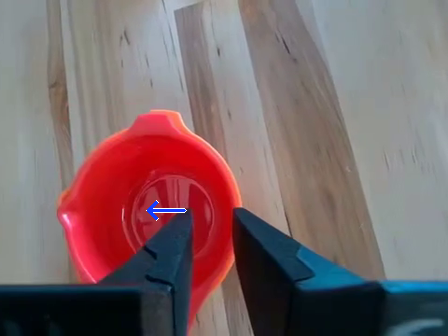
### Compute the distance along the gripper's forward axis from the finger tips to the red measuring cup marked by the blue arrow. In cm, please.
6 cm

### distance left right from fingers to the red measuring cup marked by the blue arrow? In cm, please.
3 cm to the left

